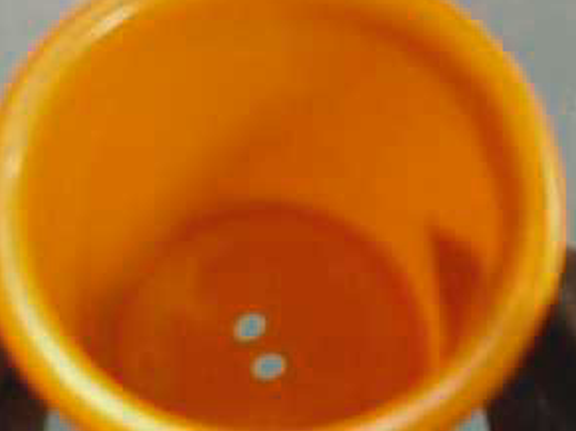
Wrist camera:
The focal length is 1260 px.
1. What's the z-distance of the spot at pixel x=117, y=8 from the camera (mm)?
Roughly 121 mm from the viewpoint.
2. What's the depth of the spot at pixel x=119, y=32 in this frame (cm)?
I'd say 12.2 cm.
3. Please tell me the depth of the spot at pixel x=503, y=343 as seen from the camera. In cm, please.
That's 11.0 cm.
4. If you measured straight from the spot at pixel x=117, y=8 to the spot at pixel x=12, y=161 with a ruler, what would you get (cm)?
Approximately 1.8 cm.
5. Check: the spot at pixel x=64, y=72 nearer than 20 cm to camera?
yes
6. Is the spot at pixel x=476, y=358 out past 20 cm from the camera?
no
